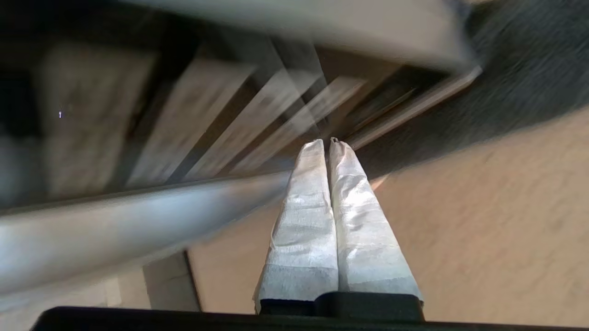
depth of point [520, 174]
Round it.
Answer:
approx. 0.13 meters
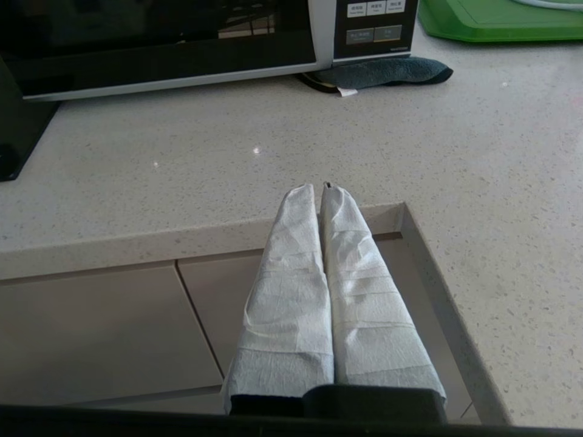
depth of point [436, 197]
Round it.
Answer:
approx. 0.35 meters
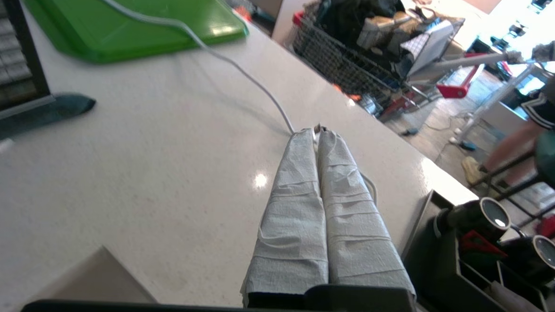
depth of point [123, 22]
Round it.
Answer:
approx. 0.68 meters
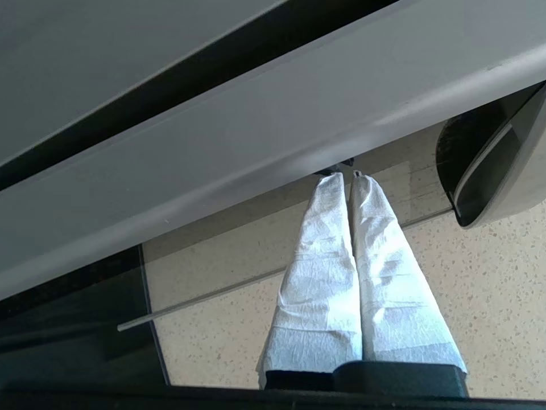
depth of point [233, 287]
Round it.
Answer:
approx. 0.40 meters
